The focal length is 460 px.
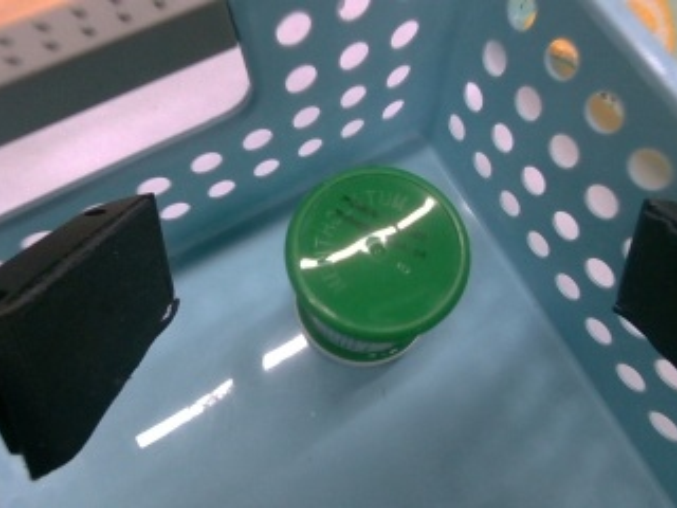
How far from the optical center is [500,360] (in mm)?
145

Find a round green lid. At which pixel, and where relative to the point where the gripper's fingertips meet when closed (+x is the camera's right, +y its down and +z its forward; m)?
(375, 255), offset (-0.003, 0.005, -0.010)

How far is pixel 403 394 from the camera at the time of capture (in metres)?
0.142

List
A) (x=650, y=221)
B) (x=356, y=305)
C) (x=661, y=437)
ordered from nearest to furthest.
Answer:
(x=650, y=221) < (x=356, y=305) < (x=661, y=437)

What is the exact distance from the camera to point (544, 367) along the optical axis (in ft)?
0.475

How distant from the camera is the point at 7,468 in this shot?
132 mm

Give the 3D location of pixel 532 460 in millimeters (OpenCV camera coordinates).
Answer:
(59, 63, 137)

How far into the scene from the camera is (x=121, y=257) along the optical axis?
74mm

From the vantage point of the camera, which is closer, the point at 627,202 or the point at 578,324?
the point at 627,202

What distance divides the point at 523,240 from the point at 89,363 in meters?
0.121

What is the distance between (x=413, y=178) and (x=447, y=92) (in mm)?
53

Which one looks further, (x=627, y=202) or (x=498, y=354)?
(x=498, y=354)

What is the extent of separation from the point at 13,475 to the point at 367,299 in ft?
0.387

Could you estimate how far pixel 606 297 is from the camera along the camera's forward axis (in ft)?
0.389

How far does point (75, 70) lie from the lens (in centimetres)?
8.5

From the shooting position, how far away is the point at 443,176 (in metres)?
0.163

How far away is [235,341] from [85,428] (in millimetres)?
78

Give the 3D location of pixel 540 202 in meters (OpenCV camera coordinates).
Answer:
(0.057, -0.015, 0.126)
